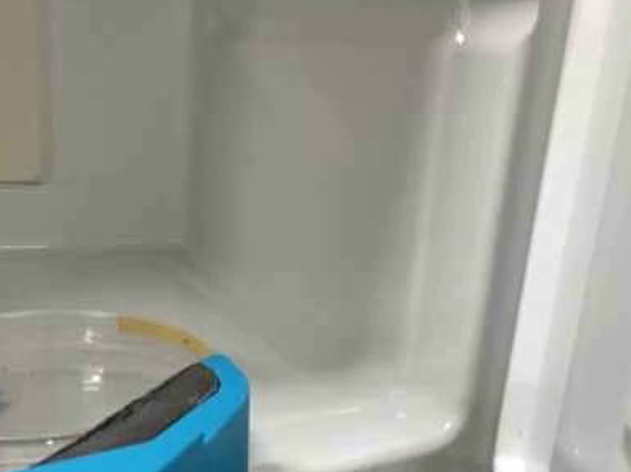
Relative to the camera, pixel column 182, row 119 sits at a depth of 17 in.
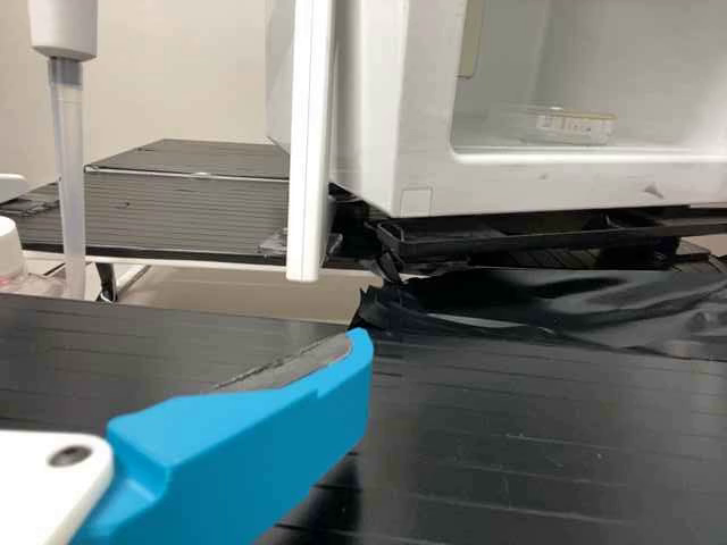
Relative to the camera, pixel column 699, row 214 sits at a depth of 15 in.
